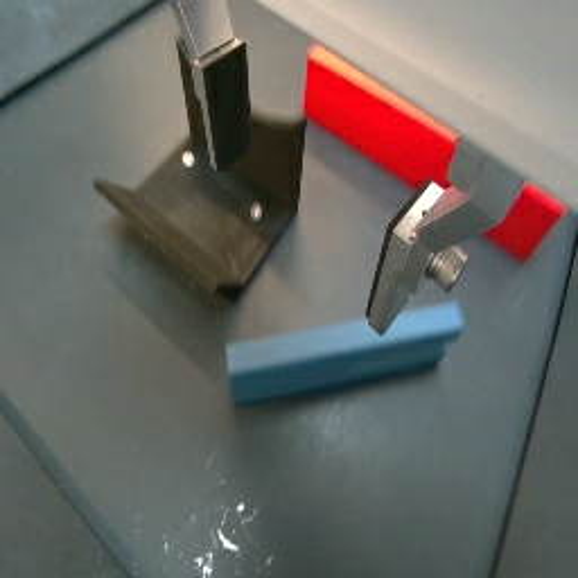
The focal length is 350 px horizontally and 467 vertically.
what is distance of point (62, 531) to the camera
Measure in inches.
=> 7.3 in
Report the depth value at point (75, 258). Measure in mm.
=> 277 mm
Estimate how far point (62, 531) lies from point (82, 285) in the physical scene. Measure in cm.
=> 13.4 cm
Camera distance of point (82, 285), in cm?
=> 26.8 cm
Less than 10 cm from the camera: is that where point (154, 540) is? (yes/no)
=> No
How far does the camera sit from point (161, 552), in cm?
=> 19.9 cm
